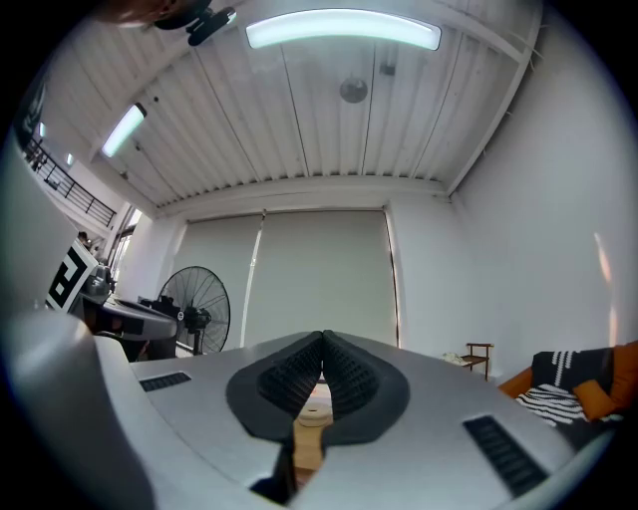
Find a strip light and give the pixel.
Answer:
(343, 30)

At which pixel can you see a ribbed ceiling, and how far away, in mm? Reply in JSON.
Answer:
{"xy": [298, 130], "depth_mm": 1484}

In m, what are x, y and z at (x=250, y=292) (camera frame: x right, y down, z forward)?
(-0.954, 0.502, 1.876)

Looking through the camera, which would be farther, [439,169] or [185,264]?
[185,264]

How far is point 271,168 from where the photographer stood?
200.0 cm

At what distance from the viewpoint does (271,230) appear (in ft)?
7.260

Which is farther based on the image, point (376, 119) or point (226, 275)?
point (226, 275)

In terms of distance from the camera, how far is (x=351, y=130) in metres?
1.464

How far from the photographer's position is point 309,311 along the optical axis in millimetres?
1729

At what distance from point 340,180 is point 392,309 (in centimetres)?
186.0

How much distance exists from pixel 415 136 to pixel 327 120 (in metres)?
1.091

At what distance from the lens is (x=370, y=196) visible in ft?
6.864

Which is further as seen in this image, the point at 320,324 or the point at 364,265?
the point at 364,265

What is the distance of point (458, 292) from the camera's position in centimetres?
140.4

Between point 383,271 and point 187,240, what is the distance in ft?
11.367

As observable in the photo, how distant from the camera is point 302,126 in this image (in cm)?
142.7

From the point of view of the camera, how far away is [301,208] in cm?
227.9

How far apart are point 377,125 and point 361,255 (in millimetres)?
1611

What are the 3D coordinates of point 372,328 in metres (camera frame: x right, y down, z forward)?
(0.575, 0.846, 1.593)
